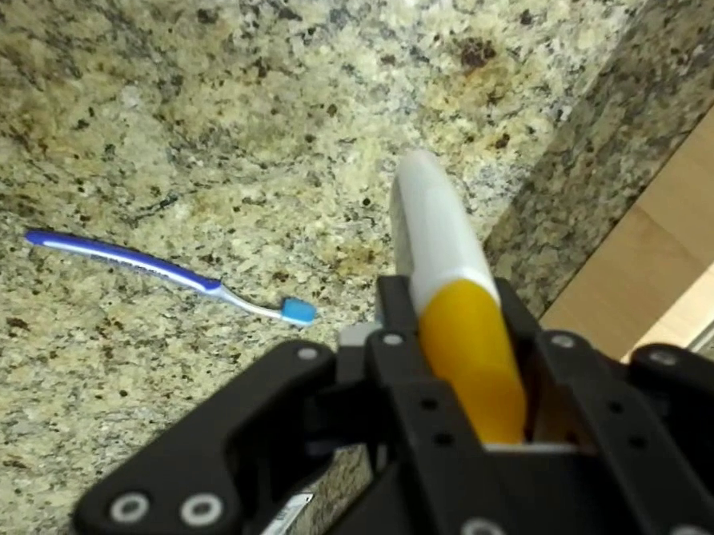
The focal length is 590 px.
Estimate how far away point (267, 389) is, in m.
0.108
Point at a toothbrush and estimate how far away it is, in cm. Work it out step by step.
Pixel: (298, 312)
Endpoints: (26, 232), (314, 317)
Size in pixels = √((314 − 26)² + (317 − 232)²) = 300 px
Physical size ≈ 18.7 cm
Distance = focal length × physical size / size in pixels = 590 × 18.7 / 300 = 36.8 cm
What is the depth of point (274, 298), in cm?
40.1
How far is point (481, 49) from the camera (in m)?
0.318
